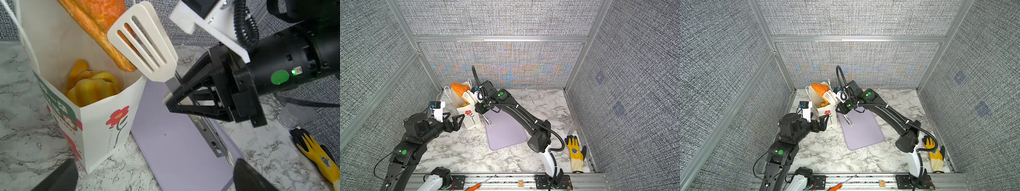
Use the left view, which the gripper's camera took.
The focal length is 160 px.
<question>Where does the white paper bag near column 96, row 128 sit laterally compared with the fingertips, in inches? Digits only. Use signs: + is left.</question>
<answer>3.0</answer>
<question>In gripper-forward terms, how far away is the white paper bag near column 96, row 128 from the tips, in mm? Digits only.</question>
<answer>103</answer>
